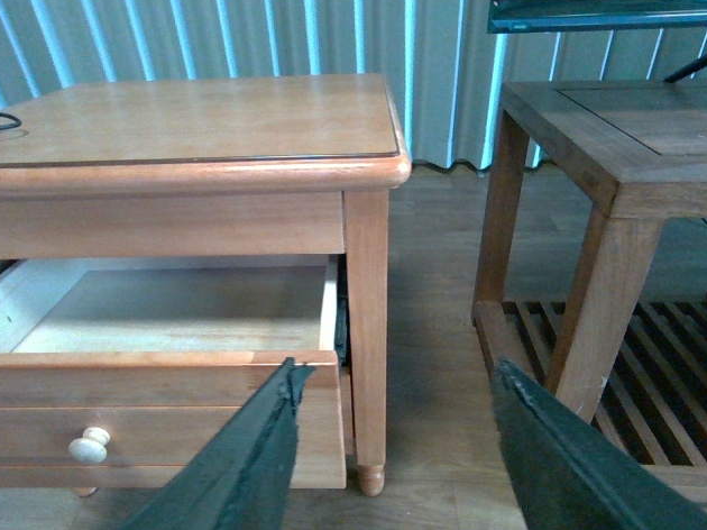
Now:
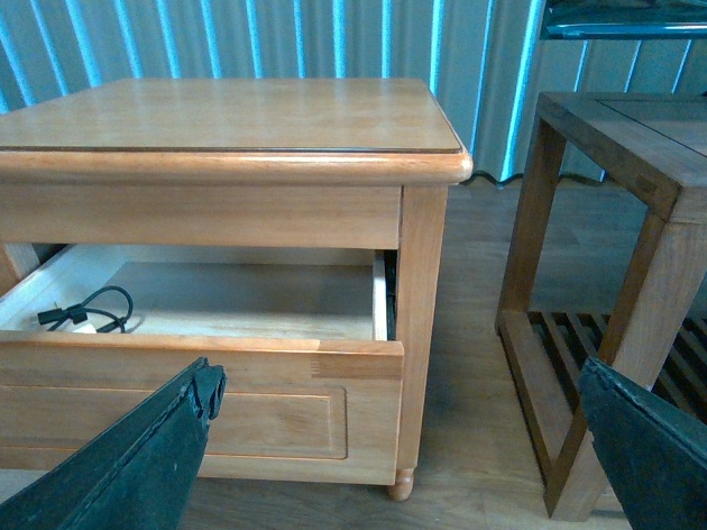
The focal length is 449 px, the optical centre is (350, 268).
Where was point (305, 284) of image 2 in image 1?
[266, 287]
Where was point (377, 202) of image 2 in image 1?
[318, 208]
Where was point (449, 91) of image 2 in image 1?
[426, 82]
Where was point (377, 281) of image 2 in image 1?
[328, 285]
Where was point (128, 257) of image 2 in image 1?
[90, 266]
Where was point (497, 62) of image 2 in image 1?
[473, 49]
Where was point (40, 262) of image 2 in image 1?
out of view
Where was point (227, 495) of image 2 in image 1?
hidden
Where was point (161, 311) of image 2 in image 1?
[121, 320]
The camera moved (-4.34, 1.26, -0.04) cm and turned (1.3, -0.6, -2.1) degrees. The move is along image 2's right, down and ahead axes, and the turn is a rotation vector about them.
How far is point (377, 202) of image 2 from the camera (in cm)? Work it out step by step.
Match in image 1: (318, 208)
Lens distortion: small
Without the rotation = (318, 208) rotated by (-1.3, 0.6, 2.1) degrees = (325, 217)
Shift in x = 325 − 377 = -52 px
Pixels from centre = 325 − 350 = -25 px
Depth = (focal length × move right − pixels from centre × move ahead) / shift = (449 × (-4.34) − (-25) × (-0.04)) / (-52) = (-1948.66 − 1) / (-52) = -1949.66 / (-52) = 37.5 cm
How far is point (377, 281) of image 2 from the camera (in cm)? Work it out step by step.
Match in image 1: (328, 285)
Lens distortion: small
Without the rotation = (328, 285) rotated by (-1.3, 0.6, 2.1) degrees = (332, 294)
Shift in x = 332 − 377 = -45 px
Pixels from centre = 332 − 350 = -18 px
Depth = (focal length × move right − pixels from centre × move ahead) / shift = (449 × (-4.34) − (-18) × (-0.04)) / (-45) = (-1948.66 − 0.72) / (-45) = -1949.38 / (-45) = 43.3 cm
